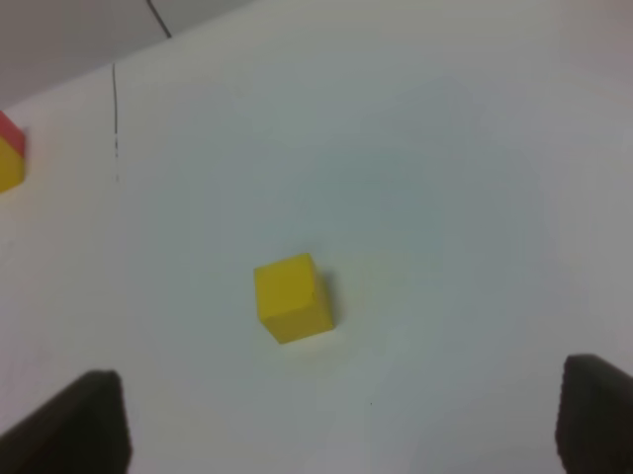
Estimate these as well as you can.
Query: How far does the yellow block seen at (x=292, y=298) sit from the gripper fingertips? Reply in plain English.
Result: Around 269 mm, I'd say.
